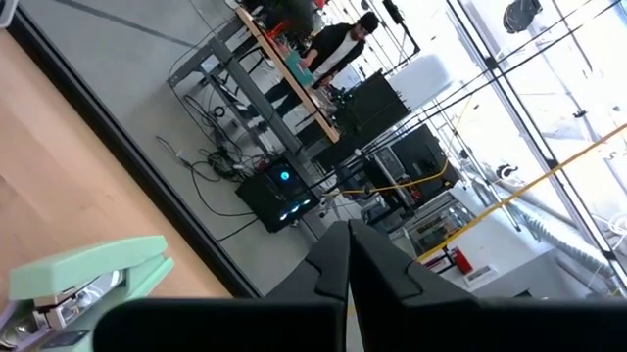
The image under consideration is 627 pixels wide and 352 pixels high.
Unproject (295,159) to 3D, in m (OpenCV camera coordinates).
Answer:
(-0.165, -0.148, 2.604)

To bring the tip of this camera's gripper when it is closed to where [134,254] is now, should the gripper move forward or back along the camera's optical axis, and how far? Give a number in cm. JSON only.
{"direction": "forward", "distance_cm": 14.0}

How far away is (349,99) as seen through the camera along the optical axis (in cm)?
303.2

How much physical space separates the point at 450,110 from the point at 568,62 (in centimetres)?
122.2

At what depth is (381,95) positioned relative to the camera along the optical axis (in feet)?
10.080

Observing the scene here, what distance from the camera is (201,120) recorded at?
8.701ft

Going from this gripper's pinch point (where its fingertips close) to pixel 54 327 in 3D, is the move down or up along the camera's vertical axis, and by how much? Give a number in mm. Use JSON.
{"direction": "down", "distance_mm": 70}

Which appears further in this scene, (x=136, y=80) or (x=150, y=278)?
(x=136, y=80)

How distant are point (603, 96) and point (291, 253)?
11.707 ft

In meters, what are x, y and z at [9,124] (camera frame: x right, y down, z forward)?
(-0.262, -0.046, 0.268)

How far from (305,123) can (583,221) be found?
377.2cm

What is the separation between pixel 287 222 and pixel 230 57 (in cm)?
138.3

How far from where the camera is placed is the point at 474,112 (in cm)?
379.9

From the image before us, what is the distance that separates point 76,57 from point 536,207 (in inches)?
206.72

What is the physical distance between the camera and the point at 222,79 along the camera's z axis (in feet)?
8.930

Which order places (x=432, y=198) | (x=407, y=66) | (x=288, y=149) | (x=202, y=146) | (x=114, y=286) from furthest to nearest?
(x=407, y=66) > (x=432, y=198) > (x=288, y=149) > (x=202, y=146) > (x=114, y=286)

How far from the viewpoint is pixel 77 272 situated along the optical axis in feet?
0.649

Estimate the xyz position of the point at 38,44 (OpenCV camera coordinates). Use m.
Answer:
(-0.288, -0.139, 0.325)

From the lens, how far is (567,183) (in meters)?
3.857

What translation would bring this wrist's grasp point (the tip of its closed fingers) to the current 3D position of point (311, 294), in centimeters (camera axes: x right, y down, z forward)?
(-1.1, 0.3, -5.1)

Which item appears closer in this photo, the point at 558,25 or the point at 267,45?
the point at 267,45

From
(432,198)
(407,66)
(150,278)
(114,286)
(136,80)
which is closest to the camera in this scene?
(114,286)

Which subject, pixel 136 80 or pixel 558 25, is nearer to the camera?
pixel 136 80

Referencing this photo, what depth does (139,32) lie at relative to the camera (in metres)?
2.578

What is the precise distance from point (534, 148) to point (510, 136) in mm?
288

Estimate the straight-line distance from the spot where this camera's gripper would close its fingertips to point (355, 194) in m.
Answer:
3.071

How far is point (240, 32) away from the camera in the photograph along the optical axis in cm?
243.5
